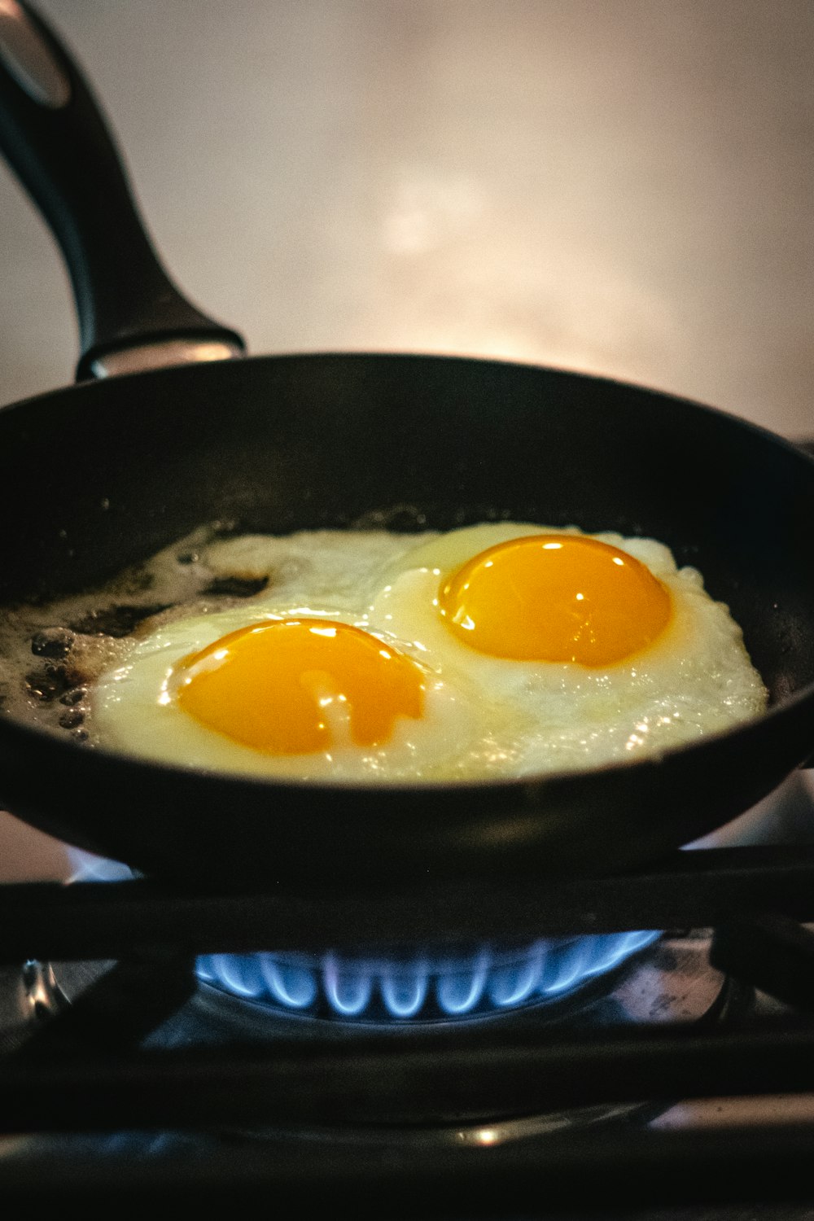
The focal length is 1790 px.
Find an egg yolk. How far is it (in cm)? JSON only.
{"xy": [300, 688], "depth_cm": 30.1}
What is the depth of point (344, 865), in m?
0.250
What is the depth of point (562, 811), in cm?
24.5
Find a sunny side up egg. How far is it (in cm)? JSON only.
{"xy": [437, 659], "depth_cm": 33.0}
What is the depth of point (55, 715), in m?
0.319
